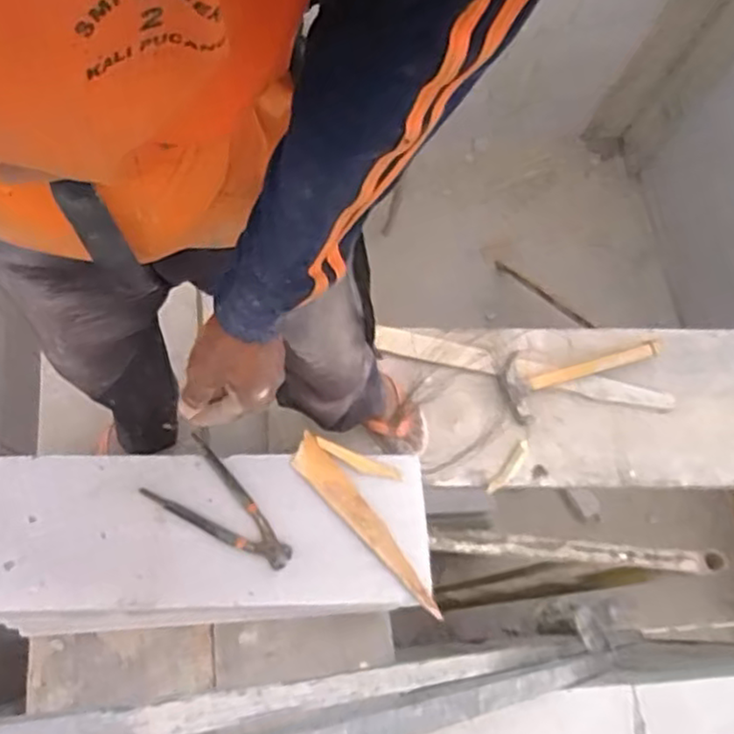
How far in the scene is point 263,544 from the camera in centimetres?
93.9

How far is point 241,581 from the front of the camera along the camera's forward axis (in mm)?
927

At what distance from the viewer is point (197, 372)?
534 millimetres

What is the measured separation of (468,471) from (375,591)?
15.93 inches

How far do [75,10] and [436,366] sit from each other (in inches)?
44.07

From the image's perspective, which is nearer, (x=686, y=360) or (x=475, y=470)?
(x=475, y=470)

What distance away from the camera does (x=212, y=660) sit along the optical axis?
118.7cm

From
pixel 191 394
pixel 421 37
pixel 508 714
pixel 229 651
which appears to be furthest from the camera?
pixel 508 714

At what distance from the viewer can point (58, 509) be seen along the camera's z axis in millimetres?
921

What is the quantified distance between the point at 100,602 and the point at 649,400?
1.05 m

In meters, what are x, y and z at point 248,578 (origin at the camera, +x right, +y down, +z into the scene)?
(-0.162, 0.283, 0.928)

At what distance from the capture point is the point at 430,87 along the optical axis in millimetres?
383

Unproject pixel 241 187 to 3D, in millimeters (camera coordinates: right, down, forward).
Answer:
(-102, -142, 546)

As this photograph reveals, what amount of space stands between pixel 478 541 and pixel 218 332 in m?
1.00

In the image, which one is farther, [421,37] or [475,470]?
[475,470]

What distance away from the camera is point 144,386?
108.5 centimetres

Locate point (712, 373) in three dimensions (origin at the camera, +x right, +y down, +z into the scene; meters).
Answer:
(0.661, 0.014, 1.484)

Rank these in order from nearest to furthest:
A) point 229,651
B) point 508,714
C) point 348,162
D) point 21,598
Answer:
point 348,162
point 21,598
point 229,651
point 508,714

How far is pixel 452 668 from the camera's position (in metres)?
1.28

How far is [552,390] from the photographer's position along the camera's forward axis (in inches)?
56.08

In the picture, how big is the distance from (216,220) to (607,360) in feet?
3.42

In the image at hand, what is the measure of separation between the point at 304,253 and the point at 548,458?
0.99 m

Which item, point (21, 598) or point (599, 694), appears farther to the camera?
point (599, 694)
